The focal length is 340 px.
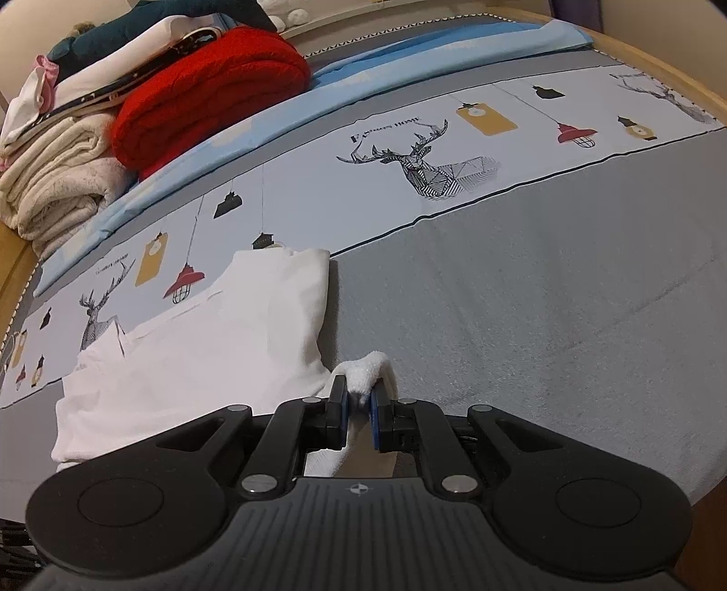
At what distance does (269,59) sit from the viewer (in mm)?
649

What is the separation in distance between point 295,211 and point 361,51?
2.736ft

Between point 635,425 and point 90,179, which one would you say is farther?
point 90,179

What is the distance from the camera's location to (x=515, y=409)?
0.724 ft

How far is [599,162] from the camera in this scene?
32.9 centimetres

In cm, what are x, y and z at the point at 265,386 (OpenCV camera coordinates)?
(-7.6, 6.3, 25.7)

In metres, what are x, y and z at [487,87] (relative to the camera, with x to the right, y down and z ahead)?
(0.242, -0.415, 0.514)

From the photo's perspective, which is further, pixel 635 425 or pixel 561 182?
pixel 561 182

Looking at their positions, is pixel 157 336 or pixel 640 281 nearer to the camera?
pixel 640 281

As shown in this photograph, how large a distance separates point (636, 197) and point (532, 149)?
15.5cm

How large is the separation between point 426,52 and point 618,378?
79.9 cm

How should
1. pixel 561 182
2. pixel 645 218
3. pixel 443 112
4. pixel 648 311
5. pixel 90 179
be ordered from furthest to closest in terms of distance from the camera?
pixel 90 179
pixel 443 112
pixel 561 182
pixel 645 218
pixel 648 311

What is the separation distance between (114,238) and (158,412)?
62.0cm

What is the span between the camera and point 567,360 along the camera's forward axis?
0.226 metres

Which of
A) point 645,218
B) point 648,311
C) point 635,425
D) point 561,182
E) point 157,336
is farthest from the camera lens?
point 157,336

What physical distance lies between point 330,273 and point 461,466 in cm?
30.5

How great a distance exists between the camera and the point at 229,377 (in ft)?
0.906

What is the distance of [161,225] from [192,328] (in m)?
0.372

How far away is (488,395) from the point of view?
0.234 meters

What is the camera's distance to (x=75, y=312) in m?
0.536

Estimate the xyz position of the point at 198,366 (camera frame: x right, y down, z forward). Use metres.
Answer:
(-0.157, 0.058, 0.298)

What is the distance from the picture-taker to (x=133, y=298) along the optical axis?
1.544 ft

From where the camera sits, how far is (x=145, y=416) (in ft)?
0.901
